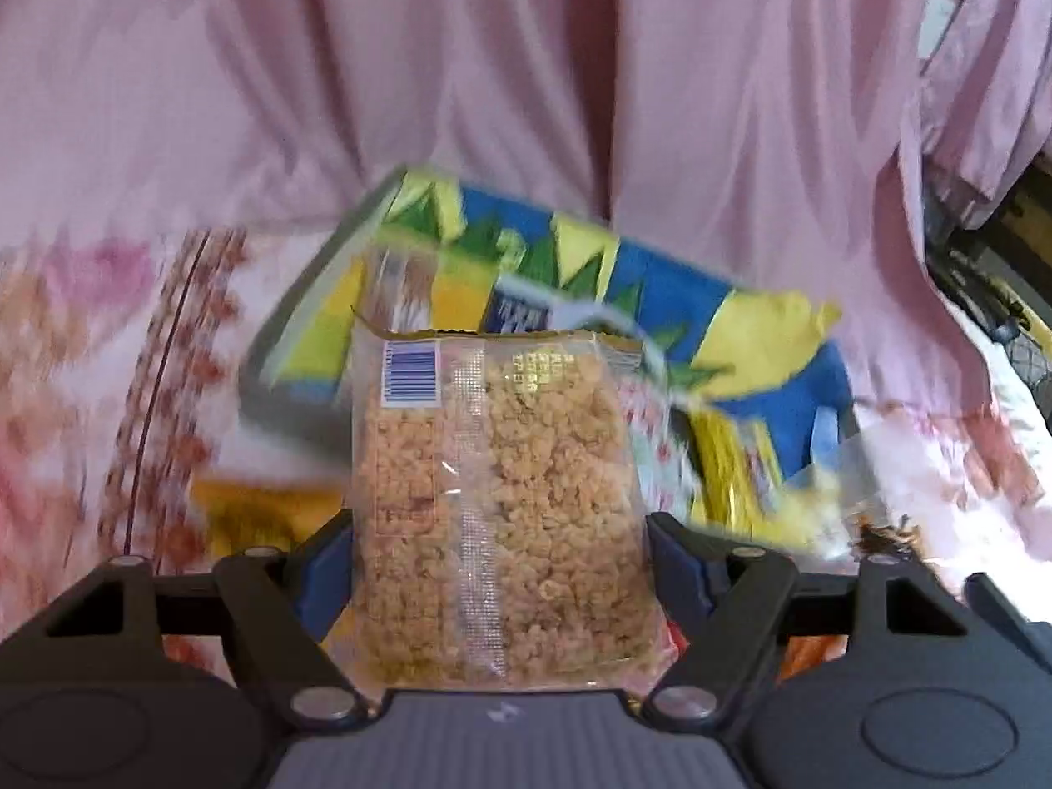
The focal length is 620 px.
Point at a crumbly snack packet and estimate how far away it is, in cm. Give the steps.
Pixel: (503, 564)
Edge pixels: (353, 507), (641, 505)
Size in the image = √((641 - 353)² + (507 - 505)²) = 288 px
Real size ≈ 6.5 cm
Depth = focal length × real size / size in the image = 620 × 6.5 / 288 = 14.0 cm
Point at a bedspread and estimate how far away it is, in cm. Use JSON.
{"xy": [32, 414], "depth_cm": 22.7}
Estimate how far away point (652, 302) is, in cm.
44.8
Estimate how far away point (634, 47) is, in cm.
40.7
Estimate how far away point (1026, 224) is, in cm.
69.3
